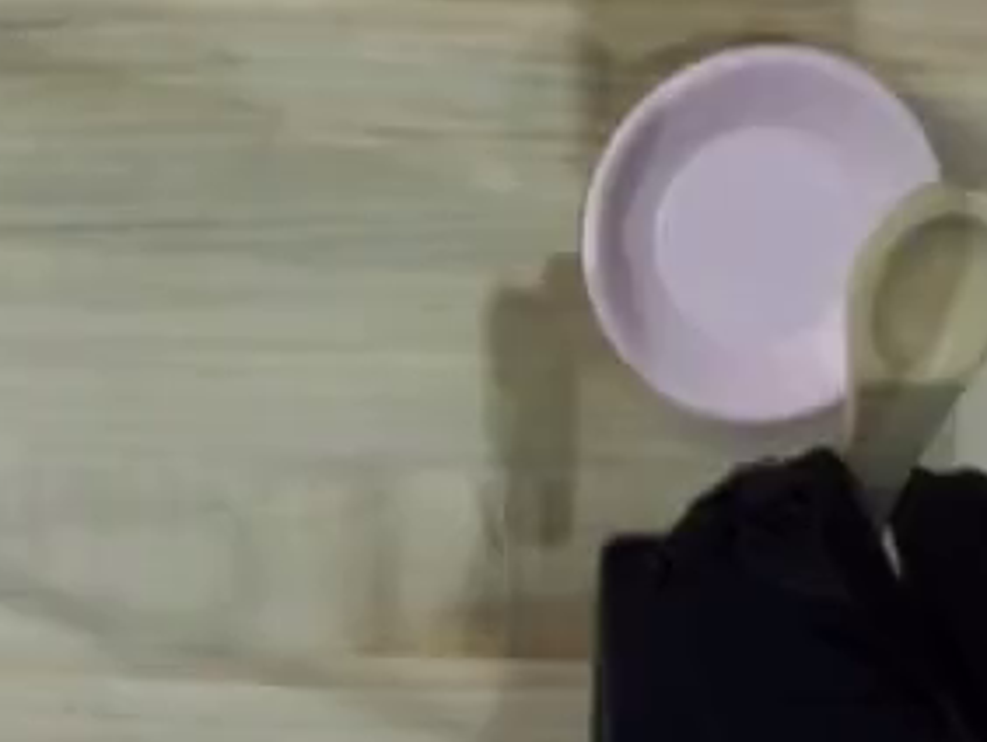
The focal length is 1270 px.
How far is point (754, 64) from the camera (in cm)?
26.1
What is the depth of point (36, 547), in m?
0.282
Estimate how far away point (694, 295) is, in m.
0.280
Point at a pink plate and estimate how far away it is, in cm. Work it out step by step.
Location: (754, 236)
Edge pixels: (666, 396), (832, 53)
Size in the image = √((832 - 666)² + (396 - 53)²) = 381 px
True size ≈ 7.9 cm
Depth = focal length × true size / size in the image = 1270 × 7.9 / 381 = 26.3 cm
